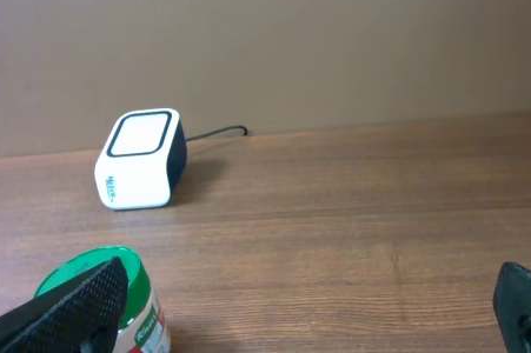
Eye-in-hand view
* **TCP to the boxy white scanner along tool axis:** 32.8 cm
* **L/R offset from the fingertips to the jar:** left by 11.1 cm
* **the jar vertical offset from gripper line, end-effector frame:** down by 14.5 cm
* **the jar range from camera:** 24.8 cm
